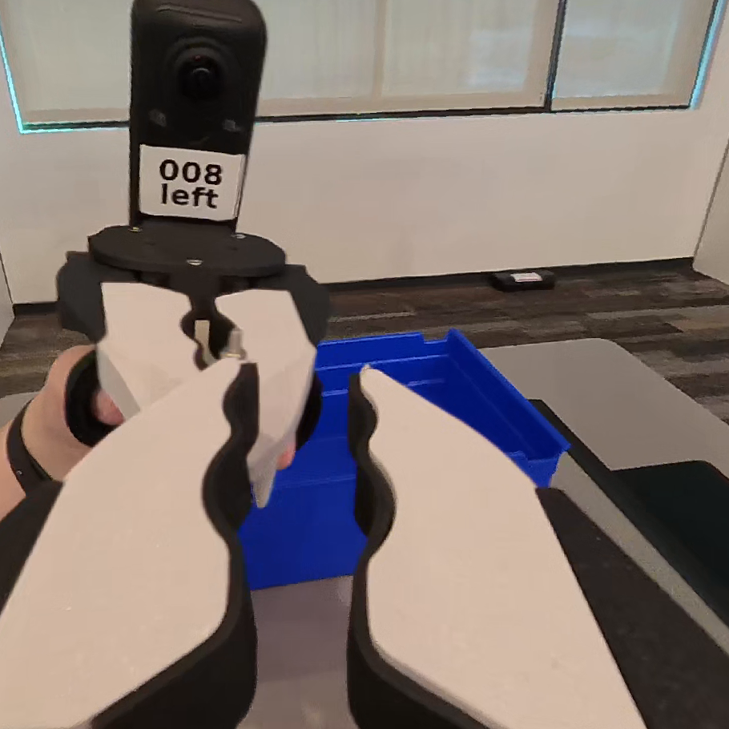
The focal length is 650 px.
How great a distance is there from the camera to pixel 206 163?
0.819 ft

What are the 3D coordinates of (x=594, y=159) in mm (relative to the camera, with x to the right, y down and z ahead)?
(1031, -917, 3217)

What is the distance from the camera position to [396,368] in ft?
2.067

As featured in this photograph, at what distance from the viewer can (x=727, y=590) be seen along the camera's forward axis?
47.9 cm

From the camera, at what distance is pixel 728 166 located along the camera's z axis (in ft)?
11.045

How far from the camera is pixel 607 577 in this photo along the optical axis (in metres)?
0.081

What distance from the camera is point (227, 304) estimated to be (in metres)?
0.207

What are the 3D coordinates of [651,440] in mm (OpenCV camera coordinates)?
(275, 80, 660)

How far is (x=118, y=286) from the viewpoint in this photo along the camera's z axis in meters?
0.206

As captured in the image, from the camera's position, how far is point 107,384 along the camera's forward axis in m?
0.170

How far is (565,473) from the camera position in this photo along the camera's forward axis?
604 millimetres

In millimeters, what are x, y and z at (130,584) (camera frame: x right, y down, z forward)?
(-28, 26, 72)
